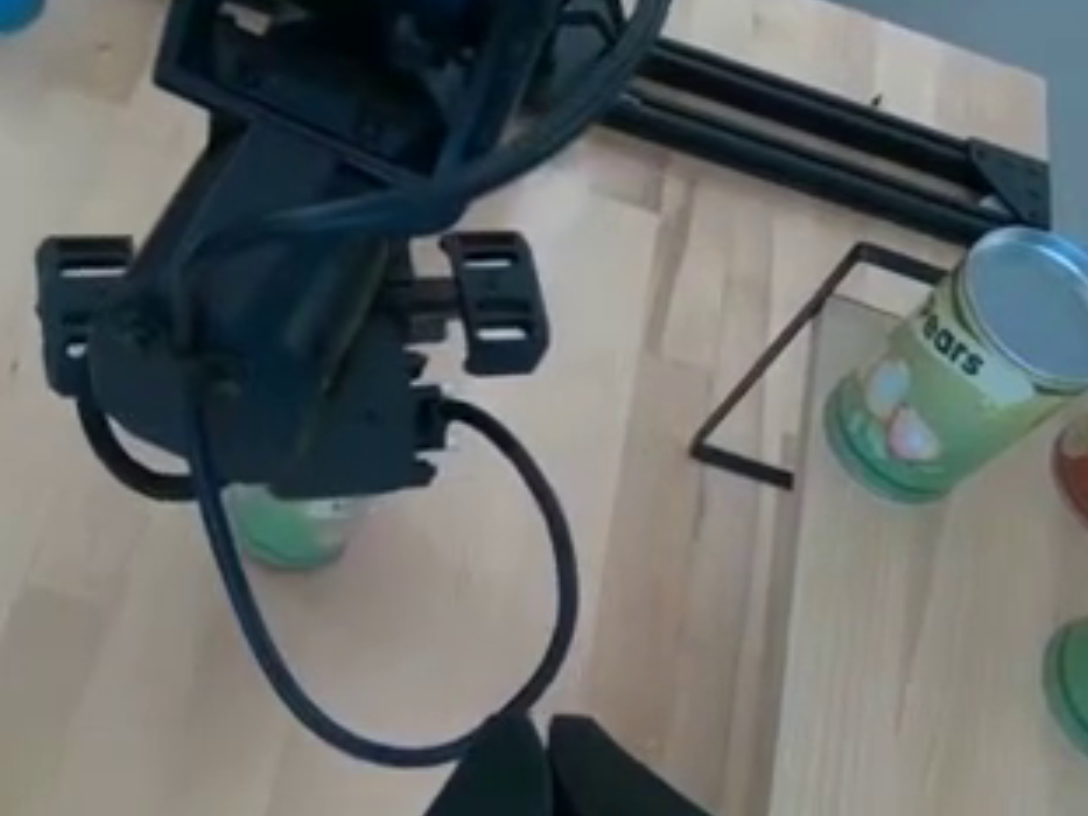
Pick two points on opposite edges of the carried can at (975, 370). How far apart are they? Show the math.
Actual size ~ 6.2 cm
Edges: (918, 313), (1034, 429)
Apparent size = sqrt((1034 - 918)**2 + (429 - 313)**2) = 164 px
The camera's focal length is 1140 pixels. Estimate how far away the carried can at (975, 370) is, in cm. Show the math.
Depth = focal length * actual size / apparent size = 1140 * 6.2 / 164 = 43.1 cm
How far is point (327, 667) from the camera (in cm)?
56.2
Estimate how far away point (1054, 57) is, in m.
2.251
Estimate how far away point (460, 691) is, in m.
0.571
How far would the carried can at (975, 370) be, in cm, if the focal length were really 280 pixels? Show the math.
Depth = focal length * actual size / apparent size = 280 * 6.2 / 164 = 10.6 cm
